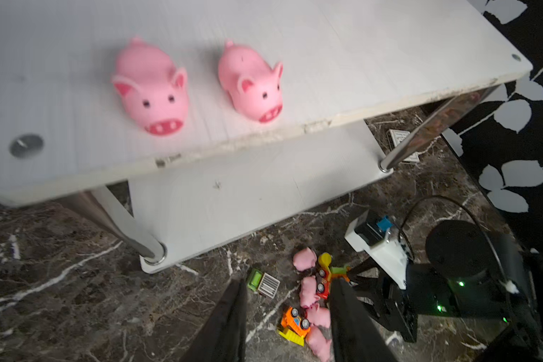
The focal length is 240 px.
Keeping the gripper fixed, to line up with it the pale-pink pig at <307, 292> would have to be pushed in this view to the left.
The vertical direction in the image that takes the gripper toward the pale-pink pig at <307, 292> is down.
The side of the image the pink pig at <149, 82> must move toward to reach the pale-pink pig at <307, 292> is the right.
